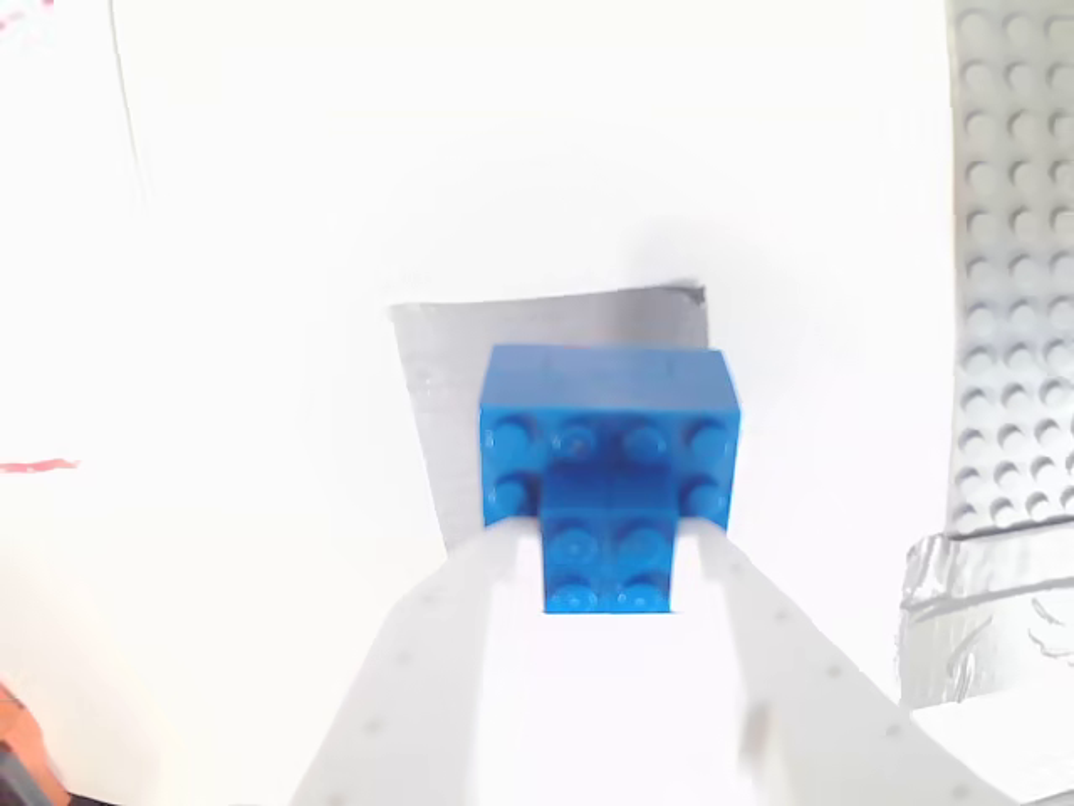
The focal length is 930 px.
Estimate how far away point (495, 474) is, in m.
0.121
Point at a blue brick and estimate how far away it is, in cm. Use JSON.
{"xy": [609, 444], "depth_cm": 11.8}
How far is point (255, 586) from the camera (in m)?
0.181
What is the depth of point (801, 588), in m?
0.169
